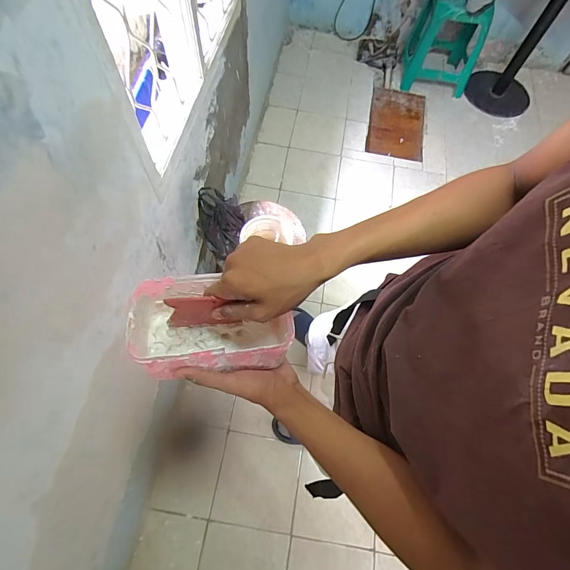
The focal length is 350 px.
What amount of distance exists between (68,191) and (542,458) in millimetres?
666

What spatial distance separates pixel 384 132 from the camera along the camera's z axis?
2.125m

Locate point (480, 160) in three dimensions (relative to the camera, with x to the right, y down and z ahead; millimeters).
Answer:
(1204, -763, 2123)

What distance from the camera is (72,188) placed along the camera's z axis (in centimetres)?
56.9

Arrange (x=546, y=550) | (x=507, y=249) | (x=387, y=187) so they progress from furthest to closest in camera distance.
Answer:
(x=387, y=187) > (x=507, y=249) > (x=546, y=550)

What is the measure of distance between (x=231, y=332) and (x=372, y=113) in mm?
2141

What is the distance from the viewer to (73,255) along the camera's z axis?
61.7 cm

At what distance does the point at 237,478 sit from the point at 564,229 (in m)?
1.375

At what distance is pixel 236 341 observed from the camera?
1.515ft

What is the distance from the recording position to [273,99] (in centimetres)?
212.0

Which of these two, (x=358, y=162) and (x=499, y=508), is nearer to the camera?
(x=499, y=508)

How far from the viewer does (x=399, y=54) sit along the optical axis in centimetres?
232.0

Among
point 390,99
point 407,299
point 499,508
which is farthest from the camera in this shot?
point 390,99

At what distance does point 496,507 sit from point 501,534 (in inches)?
0.57

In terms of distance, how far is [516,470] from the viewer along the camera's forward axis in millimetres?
205

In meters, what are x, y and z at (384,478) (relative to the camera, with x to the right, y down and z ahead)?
(0.099, 0.193, 0.345)

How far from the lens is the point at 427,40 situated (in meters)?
2.104

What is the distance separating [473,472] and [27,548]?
0.818 m

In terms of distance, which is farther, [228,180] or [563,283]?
[228,180]

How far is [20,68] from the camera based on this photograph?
43.9 centimetres

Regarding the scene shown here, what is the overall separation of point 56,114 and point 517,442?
0.667 meters

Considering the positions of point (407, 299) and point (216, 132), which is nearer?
point (407, 299)

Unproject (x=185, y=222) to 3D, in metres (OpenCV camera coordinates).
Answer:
(-0.329, -0.206, 1.146)
